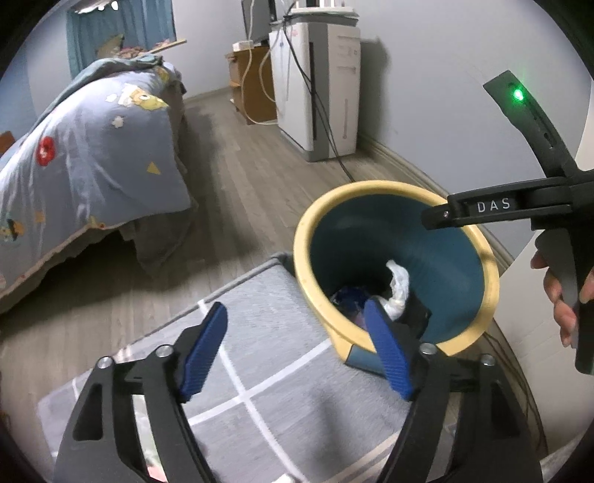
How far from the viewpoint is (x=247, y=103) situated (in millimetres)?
1151

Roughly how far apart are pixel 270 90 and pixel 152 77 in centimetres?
77.5

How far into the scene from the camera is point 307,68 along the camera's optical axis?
1.951 ft

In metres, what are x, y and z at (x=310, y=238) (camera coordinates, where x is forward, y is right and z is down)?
(0.256, 0.015, -0.008)

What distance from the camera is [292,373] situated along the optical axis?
187 mm

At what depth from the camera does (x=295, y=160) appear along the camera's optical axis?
898 mm

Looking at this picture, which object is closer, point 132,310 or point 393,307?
point 393,307

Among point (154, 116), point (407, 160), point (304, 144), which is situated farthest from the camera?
point (304, 144)

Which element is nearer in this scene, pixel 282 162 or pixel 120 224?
pixel 120 224

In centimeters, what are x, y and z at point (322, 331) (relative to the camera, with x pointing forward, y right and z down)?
(21.0, 2.4, 8.3)

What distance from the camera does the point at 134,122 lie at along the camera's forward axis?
323 millimetres

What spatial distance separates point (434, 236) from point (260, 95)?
127.0 cm

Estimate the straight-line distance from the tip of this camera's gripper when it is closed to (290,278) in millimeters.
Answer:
126

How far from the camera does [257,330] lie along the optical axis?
217 millimetres

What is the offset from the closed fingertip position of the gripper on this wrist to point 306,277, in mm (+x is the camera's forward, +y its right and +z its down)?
(86, 9, -4)

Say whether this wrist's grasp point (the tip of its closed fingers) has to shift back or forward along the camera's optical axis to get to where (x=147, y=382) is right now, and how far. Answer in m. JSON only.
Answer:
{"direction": "back", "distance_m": 0.078}

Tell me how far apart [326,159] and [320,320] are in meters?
0.817

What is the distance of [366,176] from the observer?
799 mm

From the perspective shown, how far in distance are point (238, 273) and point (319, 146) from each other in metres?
0.586

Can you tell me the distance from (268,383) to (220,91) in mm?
3106

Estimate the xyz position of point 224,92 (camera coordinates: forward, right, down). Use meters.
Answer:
(2.310, -0.926, -1.937)

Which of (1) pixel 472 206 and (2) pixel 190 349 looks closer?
(2) pixel 190 349

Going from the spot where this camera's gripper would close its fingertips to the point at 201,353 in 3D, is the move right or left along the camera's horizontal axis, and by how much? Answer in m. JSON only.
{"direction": "left", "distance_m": 0.038}

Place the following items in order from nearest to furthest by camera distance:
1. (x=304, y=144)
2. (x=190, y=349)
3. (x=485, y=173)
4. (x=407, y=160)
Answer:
(x=190, y=349) < (x=485, y=173) < (x=407, y=160) < (x=304, y=144)

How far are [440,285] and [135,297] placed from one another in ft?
2.337

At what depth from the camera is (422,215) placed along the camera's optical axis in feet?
0.594

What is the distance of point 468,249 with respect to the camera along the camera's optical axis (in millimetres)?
255
